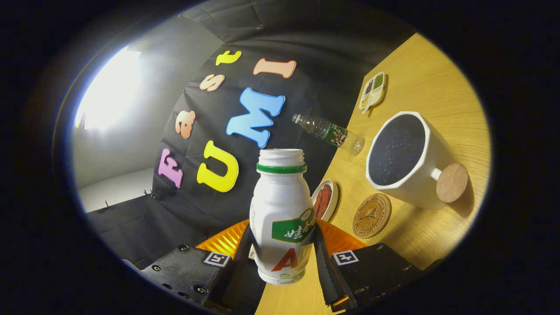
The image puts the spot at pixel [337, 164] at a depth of 51.1 cm.
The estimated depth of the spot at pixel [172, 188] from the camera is 94.3 cm.
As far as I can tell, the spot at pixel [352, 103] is 69.2 cm from the camera.
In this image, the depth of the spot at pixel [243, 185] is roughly 84.4 cm.
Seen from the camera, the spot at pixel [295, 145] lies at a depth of 77.5 cm.
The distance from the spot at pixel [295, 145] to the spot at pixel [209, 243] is 72.6 cm.
